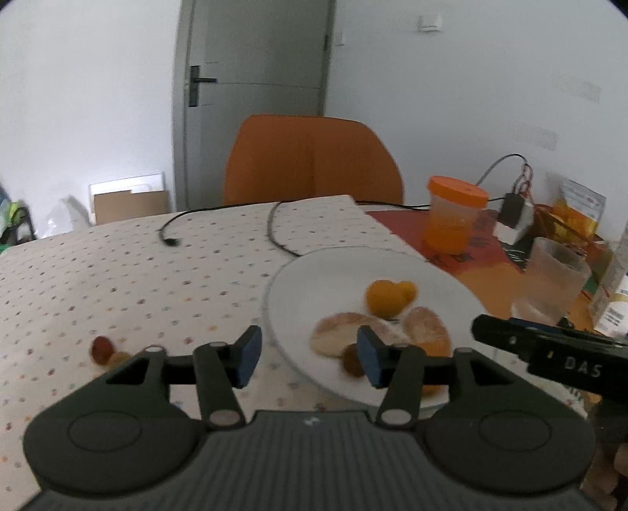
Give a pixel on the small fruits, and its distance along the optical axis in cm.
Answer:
[104,349], 18.6 cm

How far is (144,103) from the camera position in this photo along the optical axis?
3.873ft

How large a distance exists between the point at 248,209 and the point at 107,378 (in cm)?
44.4

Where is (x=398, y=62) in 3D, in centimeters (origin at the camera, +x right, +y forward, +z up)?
(35.7, 98.0, 84.3)

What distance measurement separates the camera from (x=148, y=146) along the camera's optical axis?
131.4 centimetres

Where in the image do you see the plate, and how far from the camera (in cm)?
(282, 283), 26.2 cm

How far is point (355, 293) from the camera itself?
11.82 inches

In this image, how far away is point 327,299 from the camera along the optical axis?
0.28 metres

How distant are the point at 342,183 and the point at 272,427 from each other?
2.442 ft

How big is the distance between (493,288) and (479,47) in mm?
814

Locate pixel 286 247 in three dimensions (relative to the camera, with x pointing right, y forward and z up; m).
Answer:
(-0.035, 0.387, 0.021)

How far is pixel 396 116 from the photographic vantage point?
3.565 feet

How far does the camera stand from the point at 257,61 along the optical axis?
4.280ft

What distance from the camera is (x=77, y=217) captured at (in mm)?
1164

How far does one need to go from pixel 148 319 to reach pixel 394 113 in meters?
1.20

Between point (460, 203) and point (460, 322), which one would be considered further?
point (460, 203)

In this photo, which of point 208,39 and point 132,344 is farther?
point 208,39

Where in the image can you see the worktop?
[117,274]

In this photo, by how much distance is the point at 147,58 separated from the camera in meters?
1.05

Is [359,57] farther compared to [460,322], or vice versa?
[359,57]
